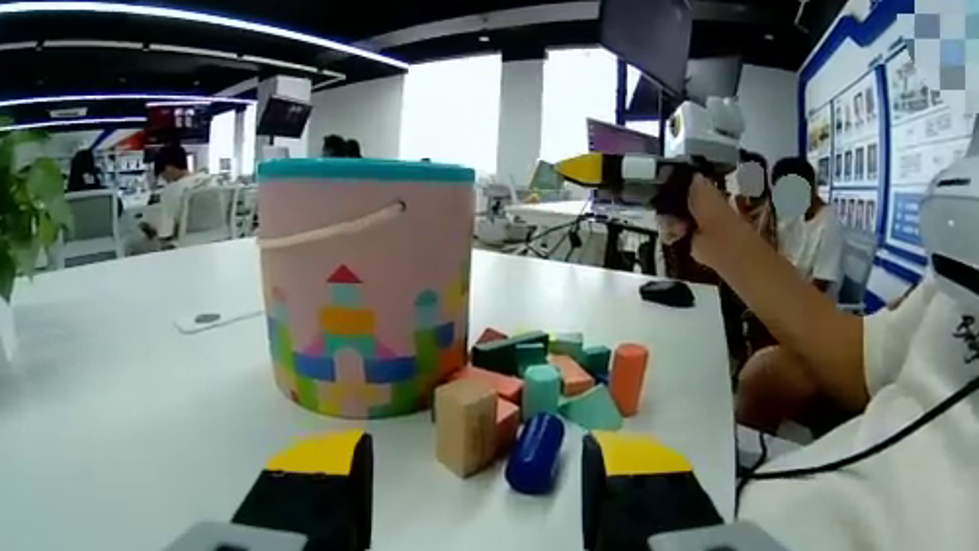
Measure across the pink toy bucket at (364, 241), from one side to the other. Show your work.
Real span ≈ 16.9 cm
Edges: (264, 288), (468, 288)
Span in pixels = 468 - 264 = 204 px
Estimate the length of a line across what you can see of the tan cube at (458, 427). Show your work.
Real span ≈ 3.8 cm
Edges: (436, 427), (495, 427)
Span in pixels = 495 - 436 = 59 px
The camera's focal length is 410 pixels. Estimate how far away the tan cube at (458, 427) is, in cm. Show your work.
Depth = focal length · real span / span in pixels = 410 · 3.8 / 59 = 26.4 cm
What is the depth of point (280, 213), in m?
0.285
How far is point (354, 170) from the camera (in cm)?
27.0
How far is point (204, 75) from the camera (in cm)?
532.8
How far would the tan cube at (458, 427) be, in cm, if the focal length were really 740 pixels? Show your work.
Depth = focal length · real span / span in pixels = 740 · 3.8 / 59 = 47.7 cm
